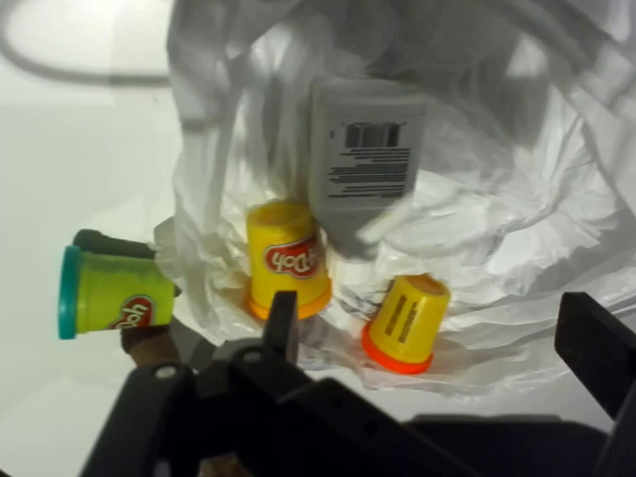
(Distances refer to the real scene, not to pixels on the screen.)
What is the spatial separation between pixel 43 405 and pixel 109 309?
15.8 centimetres

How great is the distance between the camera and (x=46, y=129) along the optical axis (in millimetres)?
249

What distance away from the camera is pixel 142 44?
0.235m

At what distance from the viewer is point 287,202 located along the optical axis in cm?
28.5

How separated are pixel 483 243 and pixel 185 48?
19.8cm

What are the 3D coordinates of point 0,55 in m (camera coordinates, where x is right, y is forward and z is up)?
(-0.143, 0.228, 0.083)

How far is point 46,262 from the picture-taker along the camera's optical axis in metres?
0.292

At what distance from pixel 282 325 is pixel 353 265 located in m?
0.166

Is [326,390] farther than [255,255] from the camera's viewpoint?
No

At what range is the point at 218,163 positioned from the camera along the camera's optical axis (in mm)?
275

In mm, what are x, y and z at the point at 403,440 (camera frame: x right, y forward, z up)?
(14, 80, -34)

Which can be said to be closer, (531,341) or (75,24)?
(75,24)

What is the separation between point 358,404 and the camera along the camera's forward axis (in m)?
0.090

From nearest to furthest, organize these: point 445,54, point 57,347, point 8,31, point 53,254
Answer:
1. point 8,31
2. point 445,54
3. point 53,254
4. point 57,347

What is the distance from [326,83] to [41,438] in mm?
340

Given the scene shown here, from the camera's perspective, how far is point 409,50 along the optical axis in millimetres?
255

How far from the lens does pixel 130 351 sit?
0.985 ft

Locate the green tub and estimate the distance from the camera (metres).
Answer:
[111,285], 0.255 metres
